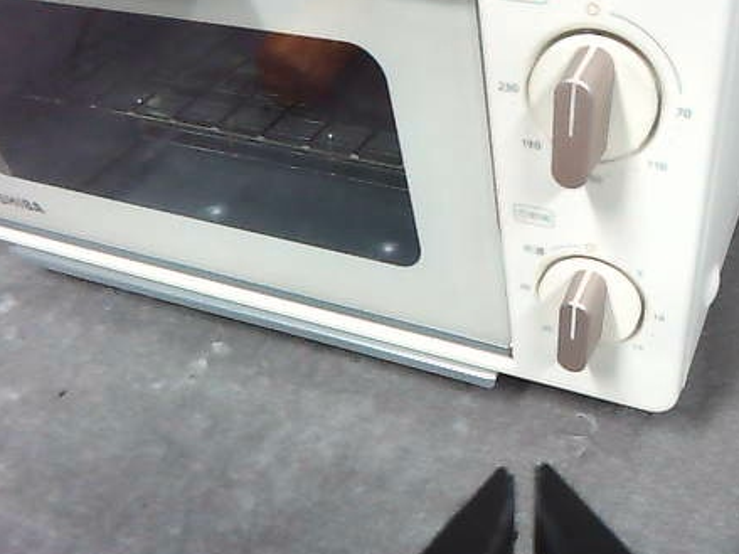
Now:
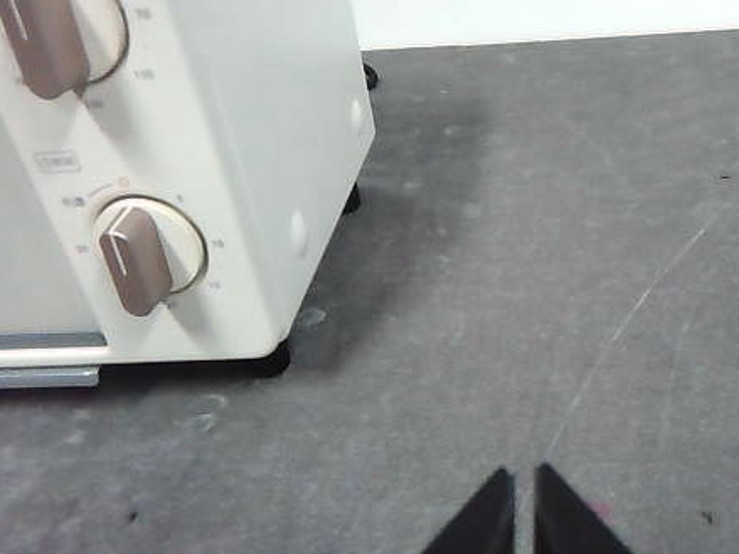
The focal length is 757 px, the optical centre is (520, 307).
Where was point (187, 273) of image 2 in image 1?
[618, 333]
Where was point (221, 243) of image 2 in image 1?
[662, 318]
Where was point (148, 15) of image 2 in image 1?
[689, 116]
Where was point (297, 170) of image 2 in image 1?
[726, 219]
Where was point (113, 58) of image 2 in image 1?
[634, 145]
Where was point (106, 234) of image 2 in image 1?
[569, 304]
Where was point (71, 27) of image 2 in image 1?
[607, 117]
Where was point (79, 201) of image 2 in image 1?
[540, 250]
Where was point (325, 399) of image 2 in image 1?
[696, 456]
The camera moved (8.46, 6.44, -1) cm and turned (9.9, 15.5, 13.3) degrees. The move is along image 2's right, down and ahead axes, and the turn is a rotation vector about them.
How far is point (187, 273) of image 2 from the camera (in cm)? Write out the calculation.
In image 1: (618, 333)
Lens distortion: small
Without the rotation = (618, 333) rotated by (-9.9, -15.5, -13.3) degrees = (432, 466)
Parallax in x = 432 − 187 = 245 px
Pixels from centre = 432 − 520 = -88 px
Depth = (focal length × move right − pixels from centre × move ahead) / parallax = (757 × 8.46 − (-88) × (-1)) / 245 = (6404.22 − 88) / 245 = 6316.22 / 245 = 25.8 cm
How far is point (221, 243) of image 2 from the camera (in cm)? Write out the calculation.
In image 1: (662, 318)
Lens distortion: small
Without the rotation = (662, 318) rotated by (-9.9, -15.5, -13.3) degrees = (471, 440)
Parallax in x = 471 − 221 = 250 px
Pixels from centre = 471 − 520 = -49 px
Depth = (focal length × move right − pixels from centre × move ahead) / parallax = (757 × 8.46 − (-49) × (-1)) / 250 = (6404.22 − 49) / 250 = 6355.22 / 250 = 25.4 cm
